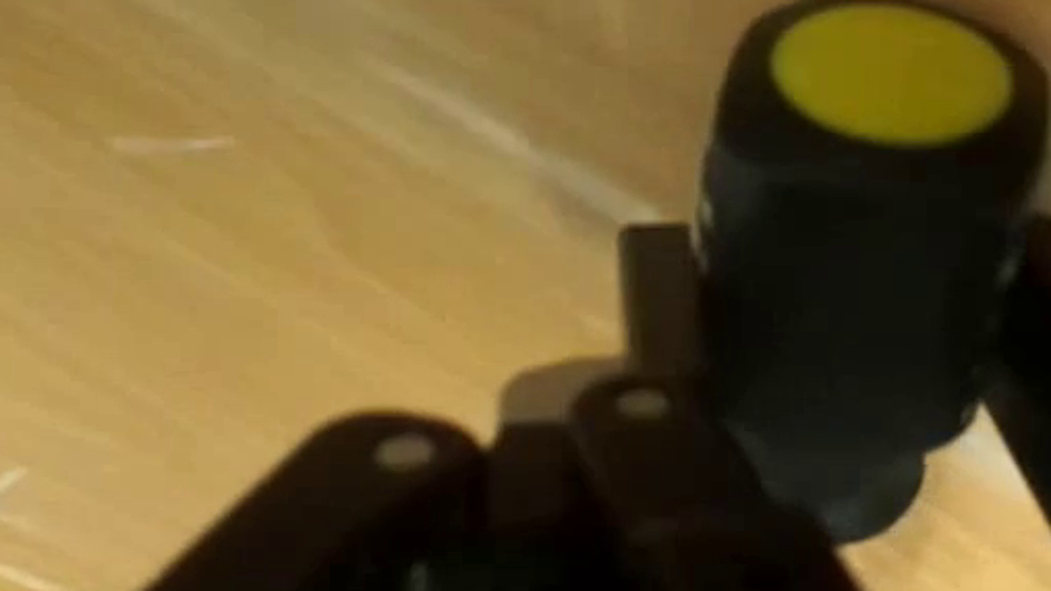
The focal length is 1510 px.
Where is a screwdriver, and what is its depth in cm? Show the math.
Pixel: (888, 79)
Endpoints: (699, 221), (1001, 304)
Apparent size = sqrt((1001 - 699)**2 + (304 - 221)**2) = 313 px
Real size ~ 3.0 cm
Distance from the camera = focal length * real size / apparent size = 1510 * 3.0 / 313 = 14.5 cm
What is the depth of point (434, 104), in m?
0.174
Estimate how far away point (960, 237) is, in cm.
13.7
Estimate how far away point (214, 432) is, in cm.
22.9
